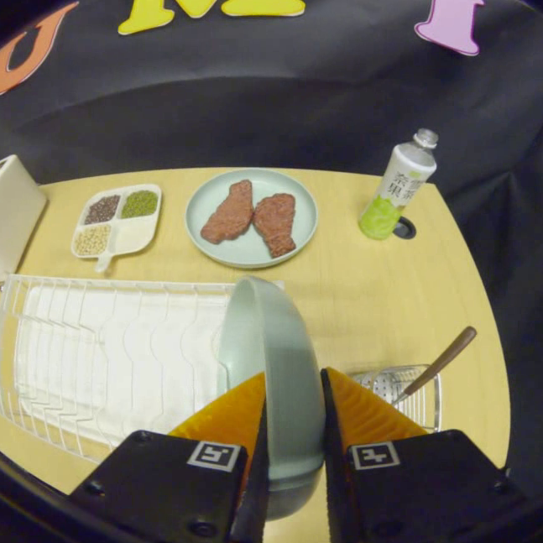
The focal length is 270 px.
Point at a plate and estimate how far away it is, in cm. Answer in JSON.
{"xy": [242, 253], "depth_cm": 39.1}
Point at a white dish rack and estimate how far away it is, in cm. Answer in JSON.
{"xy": [108, 370], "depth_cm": 26.0}
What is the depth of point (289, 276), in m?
0.383
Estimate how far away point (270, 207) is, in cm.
43.0
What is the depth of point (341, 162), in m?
0.642
